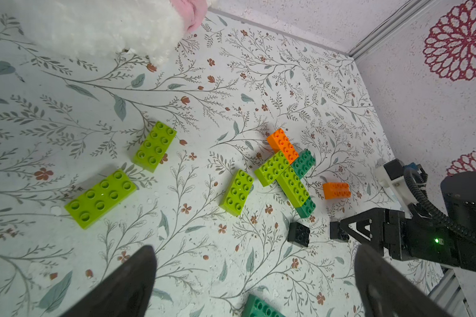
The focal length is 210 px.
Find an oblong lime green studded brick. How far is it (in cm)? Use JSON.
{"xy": [114, 189], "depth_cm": 25.3}
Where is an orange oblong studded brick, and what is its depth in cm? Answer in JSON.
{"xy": [335, 190], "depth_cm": 45.9}
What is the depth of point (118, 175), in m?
0.26
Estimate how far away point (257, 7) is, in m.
0.57
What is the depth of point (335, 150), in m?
0.54
